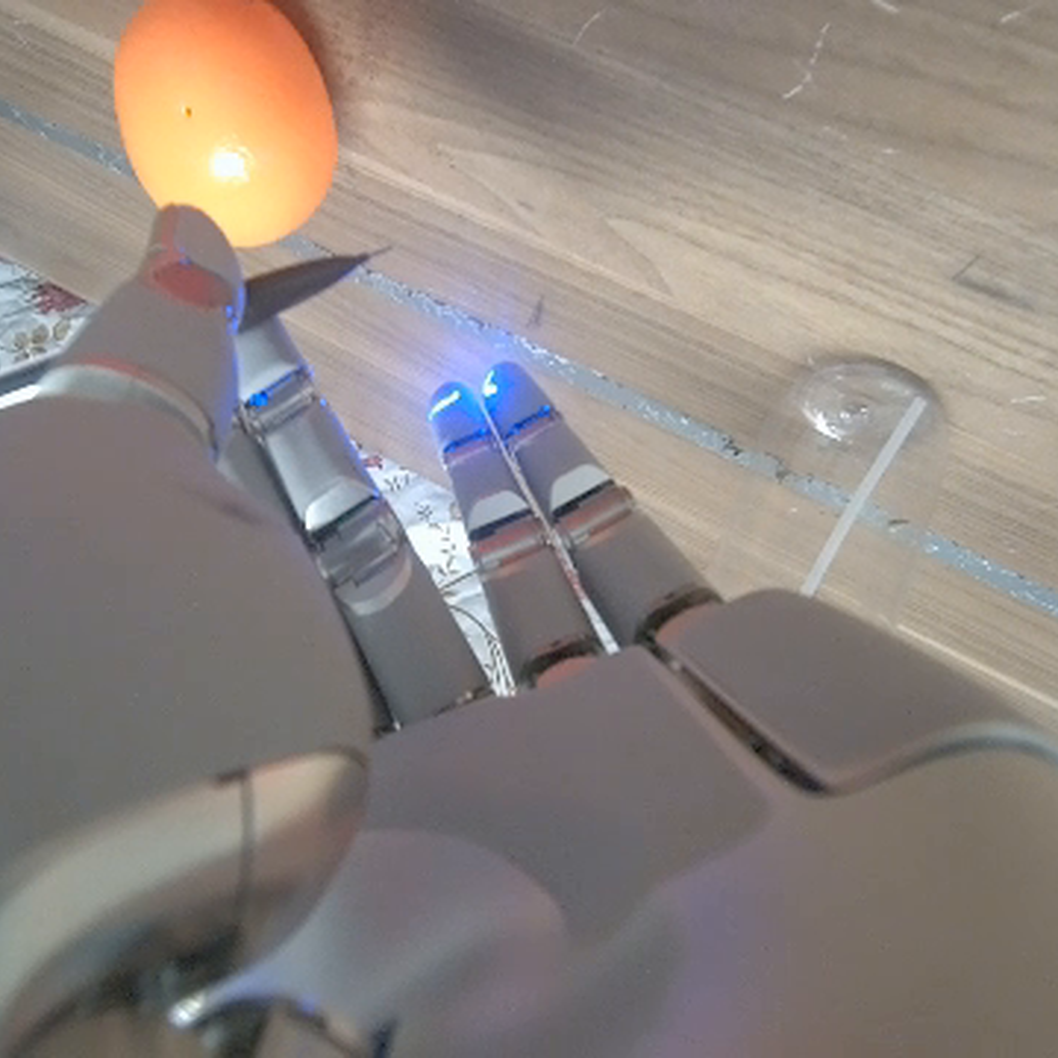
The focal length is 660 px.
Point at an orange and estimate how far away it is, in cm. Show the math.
Position in the image: (224, 104)
Edges: (121, 123), (333, 123)
Apparent size = 333 - 121 = 212 px
Actual size ≈ 7.0 cm
Distance = focal length · actual size / apparent size = 660 · 7.0 / 212 = 21.8 cm
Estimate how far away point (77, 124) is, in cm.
37.2
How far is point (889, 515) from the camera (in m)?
0.287
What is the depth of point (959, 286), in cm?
19.7
